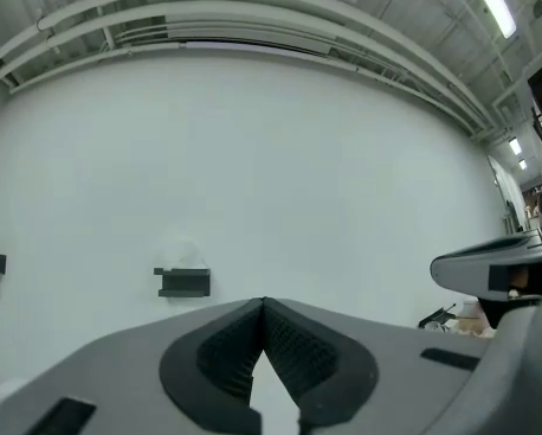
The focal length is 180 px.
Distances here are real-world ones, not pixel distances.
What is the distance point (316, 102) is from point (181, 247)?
1.117m

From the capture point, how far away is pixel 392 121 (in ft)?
3.864

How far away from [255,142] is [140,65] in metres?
1.080

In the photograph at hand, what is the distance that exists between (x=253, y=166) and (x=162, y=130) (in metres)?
0.480

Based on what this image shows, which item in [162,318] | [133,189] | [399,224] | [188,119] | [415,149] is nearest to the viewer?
[162,318]

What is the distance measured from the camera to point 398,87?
1.287 metres

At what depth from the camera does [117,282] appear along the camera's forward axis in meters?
0.506

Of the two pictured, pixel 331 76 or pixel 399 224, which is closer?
pixel 399 224

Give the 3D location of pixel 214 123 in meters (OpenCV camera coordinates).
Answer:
(-0.272, -0.459, 0.785)

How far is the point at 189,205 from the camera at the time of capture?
65.0cm

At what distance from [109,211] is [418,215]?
1600 millimetres

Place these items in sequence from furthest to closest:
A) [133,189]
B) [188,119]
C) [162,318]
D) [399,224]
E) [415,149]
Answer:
[415,149]
[399,224]
[188,119]
[133,189]
[162,318]

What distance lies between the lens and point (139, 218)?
0.588 meters

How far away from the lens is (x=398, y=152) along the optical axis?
1.063 meters

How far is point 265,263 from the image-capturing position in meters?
0.657

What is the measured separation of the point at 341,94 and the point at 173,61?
1.224 meters

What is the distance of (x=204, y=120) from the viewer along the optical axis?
2.556 feet

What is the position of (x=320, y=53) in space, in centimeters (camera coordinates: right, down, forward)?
(42.6, -134.9, 114.2)

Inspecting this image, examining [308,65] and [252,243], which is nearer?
[252,243]

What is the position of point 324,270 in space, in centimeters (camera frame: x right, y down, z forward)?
(22.0, 21.7, 70.0)

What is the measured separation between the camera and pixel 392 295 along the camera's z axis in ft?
2.434

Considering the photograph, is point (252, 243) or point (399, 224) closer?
point (252, 243)

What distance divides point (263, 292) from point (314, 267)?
8.82 inches
